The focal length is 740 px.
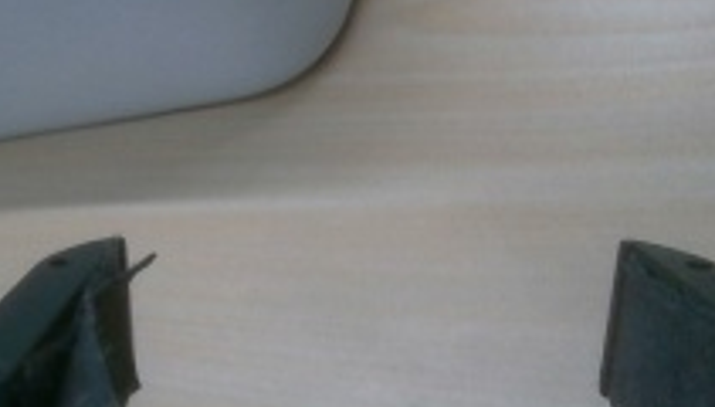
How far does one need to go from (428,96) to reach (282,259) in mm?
57

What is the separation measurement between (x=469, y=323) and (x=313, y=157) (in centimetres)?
6.8

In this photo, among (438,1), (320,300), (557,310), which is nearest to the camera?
(557,310)

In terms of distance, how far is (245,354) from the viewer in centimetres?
17.7

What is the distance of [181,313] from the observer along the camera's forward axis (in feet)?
0.629

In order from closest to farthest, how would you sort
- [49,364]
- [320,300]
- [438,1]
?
[49,364]
[320,300]
[438,1]

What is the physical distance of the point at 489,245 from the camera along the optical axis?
0.547 ft

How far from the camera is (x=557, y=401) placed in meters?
0.143

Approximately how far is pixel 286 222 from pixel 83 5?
0.078 m

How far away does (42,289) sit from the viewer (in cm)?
8.1

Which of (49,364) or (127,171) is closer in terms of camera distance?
(49,364)

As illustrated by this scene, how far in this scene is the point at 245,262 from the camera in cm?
19.2

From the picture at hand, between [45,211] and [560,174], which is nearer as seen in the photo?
[560,174]

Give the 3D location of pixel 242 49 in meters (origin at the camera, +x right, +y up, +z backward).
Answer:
(-0.031, 0.041, -0.198)

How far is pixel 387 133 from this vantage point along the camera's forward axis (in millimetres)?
196

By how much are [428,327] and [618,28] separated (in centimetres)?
8.6

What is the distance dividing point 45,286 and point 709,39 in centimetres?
15.3

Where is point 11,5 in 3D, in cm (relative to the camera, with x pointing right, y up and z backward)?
(-9.3, 5.3, -19.3)

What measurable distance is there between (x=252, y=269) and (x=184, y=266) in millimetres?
23

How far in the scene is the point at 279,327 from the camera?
177mm

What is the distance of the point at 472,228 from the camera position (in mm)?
171

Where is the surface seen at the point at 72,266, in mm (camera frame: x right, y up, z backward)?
(-35, -8, -88)

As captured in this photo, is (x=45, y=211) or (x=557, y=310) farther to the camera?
(x=45, y=211)
